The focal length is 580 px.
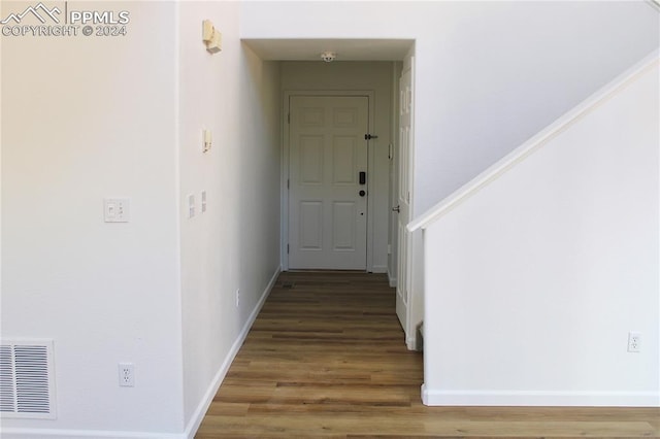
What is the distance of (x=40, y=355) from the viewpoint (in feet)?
8.65

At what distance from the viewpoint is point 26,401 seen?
2.67m

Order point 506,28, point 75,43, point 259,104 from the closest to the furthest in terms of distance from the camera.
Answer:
point 75,43 → point 506,28 → point 259,104

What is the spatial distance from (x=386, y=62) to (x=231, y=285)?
11.9 feet

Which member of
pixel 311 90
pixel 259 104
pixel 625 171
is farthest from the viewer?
pixel 311 90

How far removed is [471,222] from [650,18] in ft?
6.75

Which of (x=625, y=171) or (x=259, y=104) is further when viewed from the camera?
(x=259, y=104)

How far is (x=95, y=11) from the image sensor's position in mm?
2469

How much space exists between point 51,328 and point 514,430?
226cm

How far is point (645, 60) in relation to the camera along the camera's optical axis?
2916 mm

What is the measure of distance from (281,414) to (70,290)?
124 centimetres

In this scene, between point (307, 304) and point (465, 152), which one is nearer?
point (465, 152)

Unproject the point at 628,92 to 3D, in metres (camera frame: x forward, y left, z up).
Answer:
(2.96, -1.52, 0.65)

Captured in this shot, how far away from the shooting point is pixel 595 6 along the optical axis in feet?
12.6

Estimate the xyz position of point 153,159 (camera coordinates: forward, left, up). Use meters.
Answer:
(2.53, 0.77, 0.26)

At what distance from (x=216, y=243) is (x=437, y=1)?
7.05ft

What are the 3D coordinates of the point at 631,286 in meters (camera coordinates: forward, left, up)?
(3.08, -1.59, -0.36)

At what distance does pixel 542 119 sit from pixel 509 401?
1.89 m

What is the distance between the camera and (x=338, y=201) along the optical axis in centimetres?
666

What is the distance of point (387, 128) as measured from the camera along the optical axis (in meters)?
6.46

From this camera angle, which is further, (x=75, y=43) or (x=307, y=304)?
(x=307, y=304)

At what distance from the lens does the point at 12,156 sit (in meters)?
2.55

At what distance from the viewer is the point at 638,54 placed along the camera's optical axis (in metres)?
3.88
